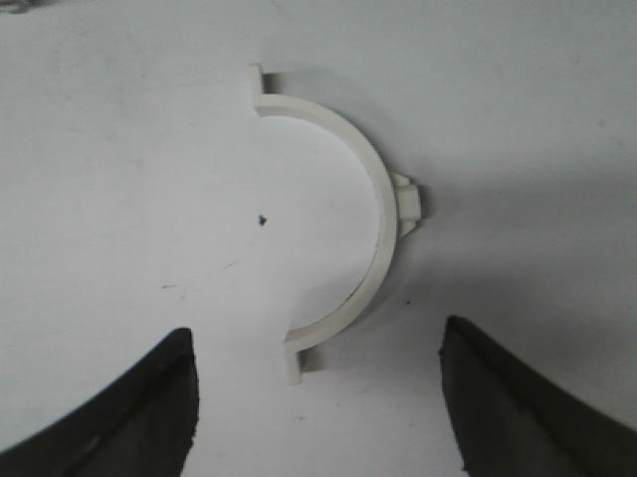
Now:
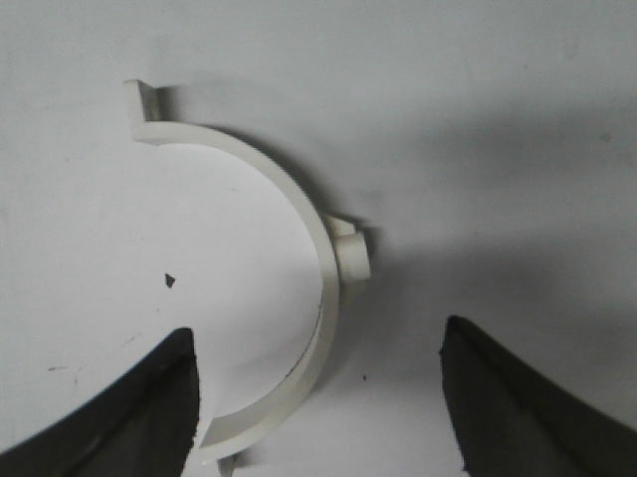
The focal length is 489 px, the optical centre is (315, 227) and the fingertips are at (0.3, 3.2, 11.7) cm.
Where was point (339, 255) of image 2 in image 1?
[399, 199]
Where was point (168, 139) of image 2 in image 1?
[277, 108]
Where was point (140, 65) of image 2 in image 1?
[255, 55]
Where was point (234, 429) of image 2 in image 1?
[309, 332]
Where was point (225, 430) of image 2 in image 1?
[301, 333]
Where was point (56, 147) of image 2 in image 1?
[185, 115]
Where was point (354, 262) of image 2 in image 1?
[410, 206]
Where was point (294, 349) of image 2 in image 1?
[354, 277]
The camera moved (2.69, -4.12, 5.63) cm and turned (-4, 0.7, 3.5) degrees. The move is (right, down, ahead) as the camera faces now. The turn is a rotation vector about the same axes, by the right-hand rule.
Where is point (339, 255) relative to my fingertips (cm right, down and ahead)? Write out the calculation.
Same point in image 1: (399, 199)
Lens distortion: small
With the camera's turn undone = (399, 199) rotated by (4, -0.7, -3.5) degrees = (390, 160)
Disparity in y = 160 − 255 = -95 px
Pixels from centre = 160 − 227 = -67 px
Depth = (focal length × move down − pixels from centre × move ahead) ÷ disparity = (489 × (-4.12) − (-67) × 5.63) ÷ (-95) = (-2014.68 − (-377.21)) ÷ (-95) = -1637.47 ÷ (-95) = 17.2 cm
Right of the camera = (x − centre x) × depth ÷ focal length = (339 − 315) × 17.2 ÷ 489 = 0.8 cm
Down from the camera = (y − centre y) × depth ÷ focal length = (255 − 227) × 17.2 ÷ 489 = 1.0 cm
From the fingertips = (right, down, depth) − fingertips = (0.8, 1.0, 17.2) − (0.3, 3.2, 11.7) = (0.5, -2.2, 5.5) cm
Is that point where the fingertips would close? no
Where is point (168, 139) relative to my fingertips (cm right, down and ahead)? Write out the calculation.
Same point in image 1: (277, 108)
Lens distortion: small
With the camera's turn undone = (277, 108) rotated by (4, -0.7, -3.5) degrees = (262, 74)
Disparity in x = 262 − 168 = 94 px
Pixels from centre = 262 − 315 = -53 px
Depth = (focal length × move right − pixels from centre × move ahead) ÷ disparity = (489 × 2.69 − (-53) × 5.63) ÷ 94 = (1315.41 − (-298.39)) ÷ 94 = 1613.8 ÷ 94 = 17.2 cm
Right of the camera = (x − centre x) × depth ÷ focal length = (168 − 315) × 17.2 ÷ 489 = -5.2 cm
Down from the camera = (y − centre y) × depth ÷ focal length = (139 − 227) × 17.2 ÷ 489 = -3.1 cm
From the fingertips = (right, down, depth) − fingertips = (-5.2, -3.1, 17.2) − (0.3, 3.2, 11.7) = (-5.5, -6.3, 5.5) cm
Is that point where the fingertips would close? no
